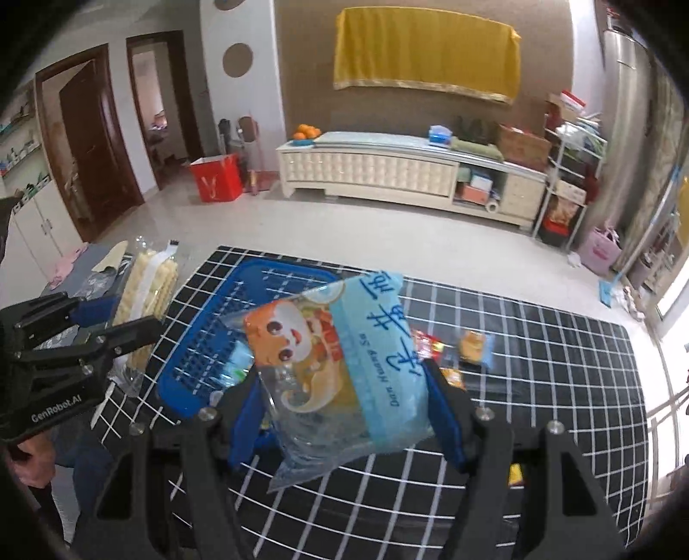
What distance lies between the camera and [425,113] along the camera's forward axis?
4.476ft

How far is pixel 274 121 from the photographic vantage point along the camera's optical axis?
65.05 inches

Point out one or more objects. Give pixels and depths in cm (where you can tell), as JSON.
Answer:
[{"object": "cartoon cat", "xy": [341, 357], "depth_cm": 10.2}, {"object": "blue basket", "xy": [214, 325], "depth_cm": 34.5}, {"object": "crackers", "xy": [151, 294]}]

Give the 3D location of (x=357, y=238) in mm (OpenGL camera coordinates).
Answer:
(63, 283, -1369)

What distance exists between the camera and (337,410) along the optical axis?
0.095 metres

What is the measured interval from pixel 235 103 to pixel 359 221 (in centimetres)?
143.2

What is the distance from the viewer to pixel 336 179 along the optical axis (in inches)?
61.56

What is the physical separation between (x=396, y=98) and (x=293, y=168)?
2.735 ft

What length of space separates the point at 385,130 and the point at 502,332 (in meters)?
1.614

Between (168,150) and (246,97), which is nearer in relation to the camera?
(246,97)

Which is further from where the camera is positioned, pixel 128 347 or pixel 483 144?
pixel 483 144

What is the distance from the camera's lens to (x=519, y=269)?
3.845 ft

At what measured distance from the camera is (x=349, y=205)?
5.316ft

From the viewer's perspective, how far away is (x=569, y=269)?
115.7cm

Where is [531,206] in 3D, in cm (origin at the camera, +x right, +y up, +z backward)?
(114.6, 52.7, -127.4)

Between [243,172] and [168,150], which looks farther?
[168,150]

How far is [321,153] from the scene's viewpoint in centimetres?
144.8

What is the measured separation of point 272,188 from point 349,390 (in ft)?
6.737
